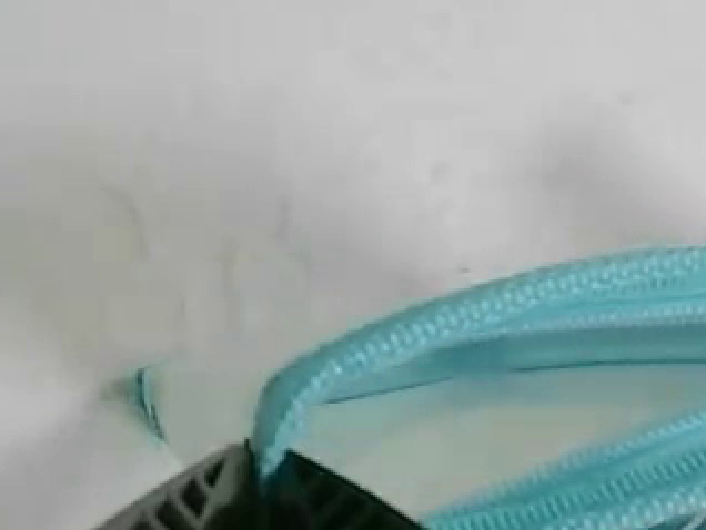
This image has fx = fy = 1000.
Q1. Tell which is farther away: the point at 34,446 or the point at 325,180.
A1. the point at 325,180

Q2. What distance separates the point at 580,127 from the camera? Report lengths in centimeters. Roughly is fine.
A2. about 39 centimetres

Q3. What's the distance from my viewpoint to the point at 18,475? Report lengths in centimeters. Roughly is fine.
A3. about 31 centimetres

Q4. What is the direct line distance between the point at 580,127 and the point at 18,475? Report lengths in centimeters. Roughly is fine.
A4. about 24 centimetres

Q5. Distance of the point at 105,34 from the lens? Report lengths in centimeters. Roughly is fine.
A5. about 38 centimetres

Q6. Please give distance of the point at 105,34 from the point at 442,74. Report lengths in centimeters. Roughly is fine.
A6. about 13 centimetres

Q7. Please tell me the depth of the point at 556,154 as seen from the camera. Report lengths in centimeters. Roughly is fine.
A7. about 39 centimetres

